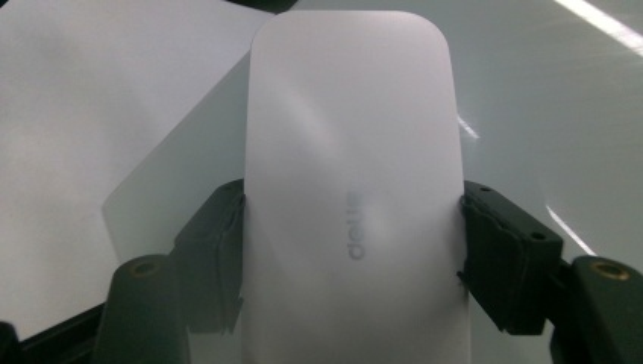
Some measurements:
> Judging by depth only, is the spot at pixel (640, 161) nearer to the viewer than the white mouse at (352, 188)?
no
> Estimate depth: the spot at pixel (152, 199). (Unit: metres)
It's 0.174 metres away.
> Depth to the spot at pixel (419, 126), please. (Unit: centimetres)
Approximately 9.1 centimetres.
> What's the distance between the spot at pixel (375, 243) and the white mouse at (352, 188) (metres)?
~0.015 metres
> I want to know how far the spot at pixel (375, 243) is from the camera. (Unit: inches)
About 3.3 inches from the camera.
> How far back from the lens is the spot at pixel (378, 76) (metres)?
It's about 0.094 metres away.
